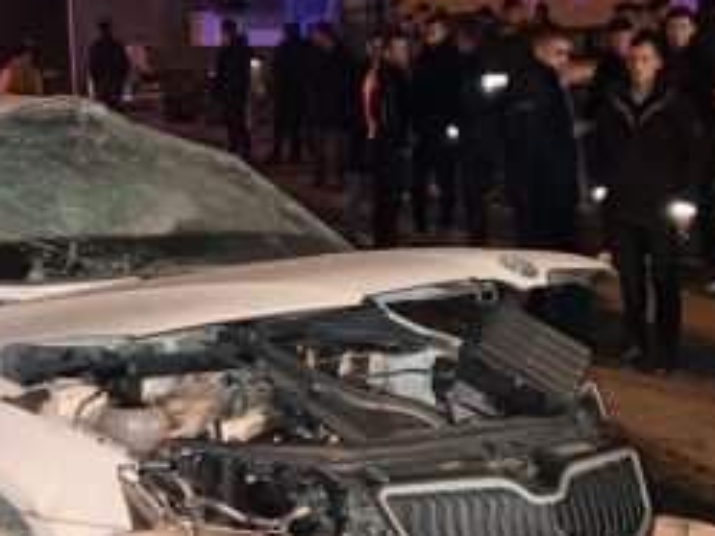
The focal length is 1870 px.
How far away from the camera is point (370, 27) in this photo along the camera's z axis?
2933cm

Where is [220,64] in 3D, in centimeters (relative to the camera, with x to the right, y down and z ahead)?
(-169, -250, 2319)

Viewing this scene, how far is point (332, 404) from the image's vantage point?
4309 mm

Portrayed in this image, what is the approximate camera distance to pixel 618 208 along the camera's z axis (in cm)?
940

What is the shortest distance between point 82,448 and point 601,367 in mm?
5834

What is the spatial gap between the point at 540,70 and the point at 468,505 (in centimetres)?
705

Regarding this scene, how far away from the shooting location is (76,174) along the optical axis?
18.6 ft

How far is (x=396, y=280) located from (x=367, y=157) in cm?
1064

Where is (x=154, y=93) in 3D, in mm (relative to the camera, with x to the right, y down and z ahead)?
(-3455, -2951, 31875)

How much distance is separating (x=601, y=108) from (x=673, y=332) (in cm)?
124

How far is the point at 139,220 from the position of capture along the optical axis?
217 inches

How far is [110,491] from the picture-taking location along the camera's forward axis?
406cm

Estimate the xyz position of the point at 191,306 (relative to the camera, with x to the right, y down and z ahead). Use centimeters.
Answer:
(-39, 9, 437)

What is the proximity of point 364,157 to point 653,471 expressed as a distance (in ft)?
27.0

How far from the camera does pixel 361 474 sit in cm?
397

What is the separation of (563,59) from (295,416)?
25.5 ft

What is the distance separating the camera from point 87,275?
198 inches

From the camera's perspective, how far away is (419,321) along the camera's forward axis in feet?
16.6
